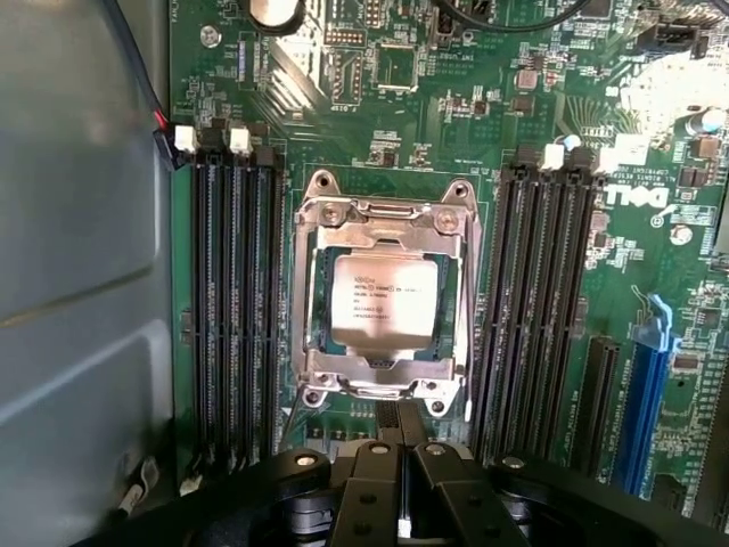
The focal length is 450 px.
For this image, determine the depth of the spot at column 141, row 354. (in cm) 18.4 cm
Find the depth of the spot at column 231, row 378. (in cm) 19.9 cm
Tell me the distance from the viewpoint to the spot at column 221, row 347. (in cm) 19.6 cm
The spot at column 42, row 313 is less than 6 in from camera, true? yes
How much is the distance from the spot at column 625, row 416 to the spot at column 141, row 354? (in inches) 8.3 in
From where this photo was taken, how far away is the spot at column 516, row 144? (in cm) 17.9 cm
